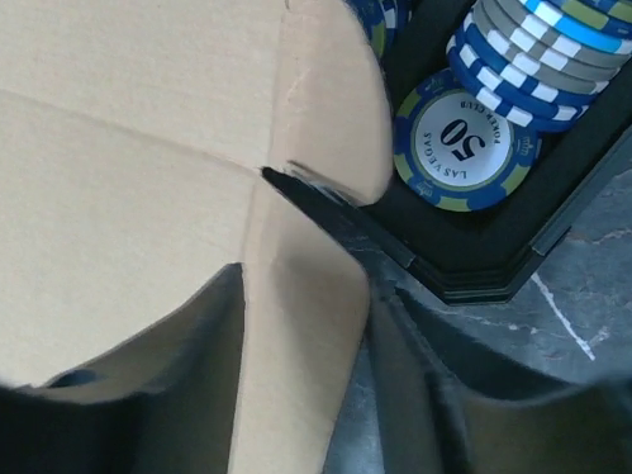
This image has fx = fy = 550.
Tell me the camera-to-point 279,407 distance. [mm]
177 millimetres.
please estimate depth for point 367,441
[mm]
237 millimetres.
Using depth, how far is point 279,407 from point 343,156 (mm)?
84 millimetres.
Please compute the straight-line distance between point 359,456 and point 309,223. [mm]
129 millimetres.
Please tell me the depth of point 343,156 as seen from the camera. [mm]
145 millimetres.
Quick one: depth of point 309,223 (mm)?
159 millimetres.
